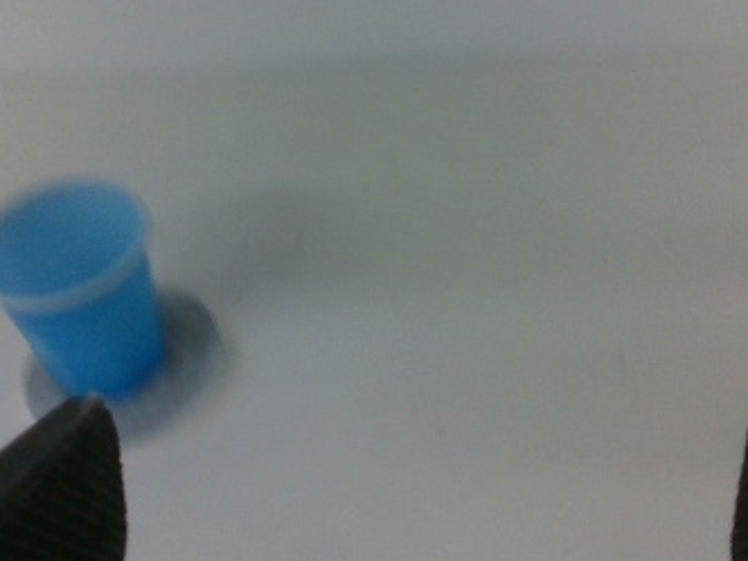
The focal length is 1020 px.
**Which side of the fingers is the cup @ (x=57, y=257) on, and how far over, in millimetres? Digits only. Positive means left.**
+138

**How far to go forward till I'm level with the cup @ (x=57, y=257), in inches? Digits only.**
11

